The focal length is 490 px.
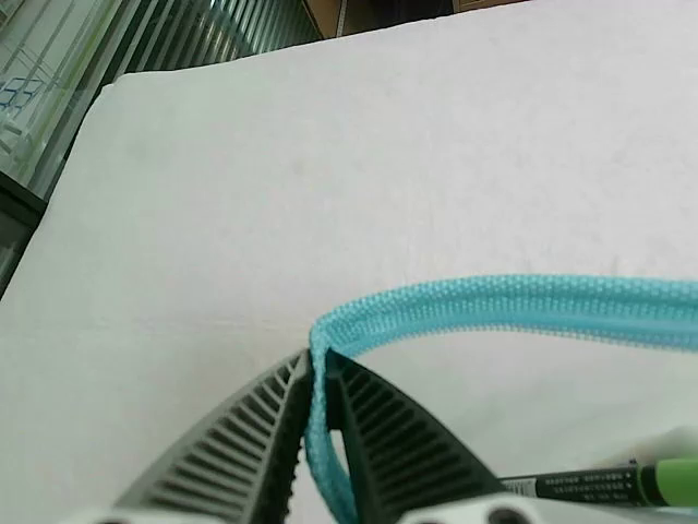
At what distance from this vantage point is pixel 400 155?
1.161 ft

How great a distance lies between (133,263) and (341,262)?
175 millimetres

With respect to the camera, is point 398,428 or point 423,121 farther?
point 423,121

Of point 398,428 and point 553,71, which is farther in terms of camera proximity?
point 553,71

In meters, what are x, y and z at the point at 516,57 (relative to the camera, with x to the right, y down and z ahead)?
(0.119, -0.147, 0.354)

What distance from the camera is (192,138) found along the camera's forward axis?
424mm

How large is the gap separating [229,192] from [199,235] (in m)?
0.041

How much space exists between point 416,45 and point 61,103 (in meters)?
0.411

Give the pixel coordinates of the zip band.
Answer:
[491, 307]

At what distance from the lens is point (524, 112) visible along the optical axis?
0.336m

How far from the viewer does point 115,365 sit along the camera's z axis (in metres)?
0.360

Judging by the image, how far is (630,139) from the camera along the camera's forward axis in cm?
30.6

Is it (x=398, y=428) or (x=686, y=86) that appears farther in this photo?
(x=686, y=86)

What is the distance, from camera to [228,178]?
39.5 centimetres

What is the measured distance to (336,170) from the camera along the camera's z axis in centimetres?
36.6

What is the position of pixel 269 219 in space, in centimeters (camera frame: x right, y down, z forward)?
(-6.0, -3.2, 36.8)

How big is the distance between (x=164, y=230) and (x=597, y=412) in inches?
12.82

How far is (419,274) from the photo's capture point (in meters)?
0.315
